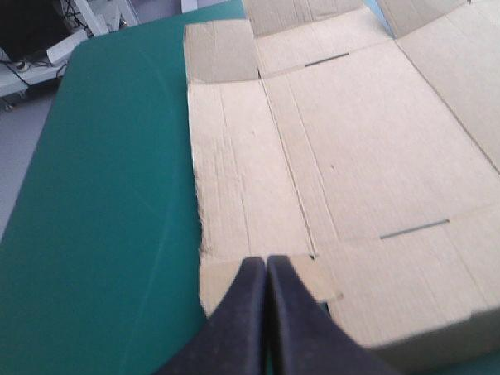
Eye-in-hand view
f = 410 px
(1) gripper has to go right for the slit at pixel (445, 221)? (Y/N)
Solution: Y
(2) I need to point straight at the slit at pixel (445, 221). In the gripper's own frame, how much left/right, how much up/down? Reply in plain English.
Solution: Move 6.1 in to the right and 3.4 in down.
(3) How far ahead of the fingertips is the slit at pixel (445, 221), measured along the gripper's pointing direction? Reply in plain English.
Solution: The slit at pixel (445, 221) is 8.4 in ahead.
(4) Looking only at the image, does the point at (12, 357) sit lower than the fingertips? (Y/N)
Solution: Y.
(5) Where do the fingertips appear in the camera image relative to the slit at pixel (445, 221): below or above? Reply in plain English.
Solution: The fingertips appear below the slit at pixel (445, 221) in the camera image.
